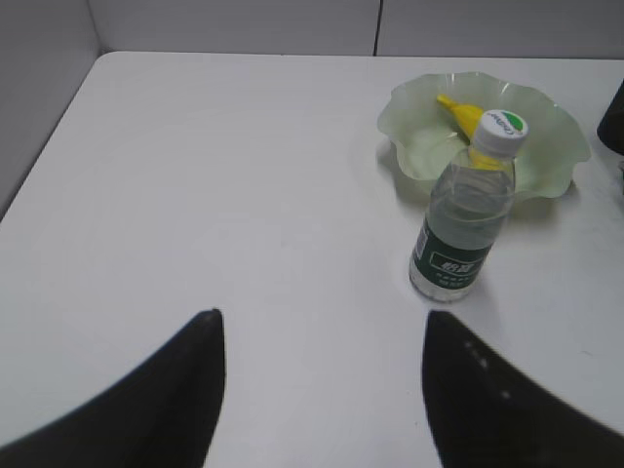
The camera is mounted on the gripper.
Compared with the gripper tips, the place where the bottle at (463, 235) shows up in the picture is higher.
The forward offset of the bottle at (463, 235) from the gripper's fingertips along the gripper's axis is 221 millimeters.
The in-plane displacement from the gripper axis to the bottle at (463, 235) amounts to 105 millimeters to the right and 62 millimeters down.
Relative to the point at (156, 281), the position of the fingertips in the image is lower.
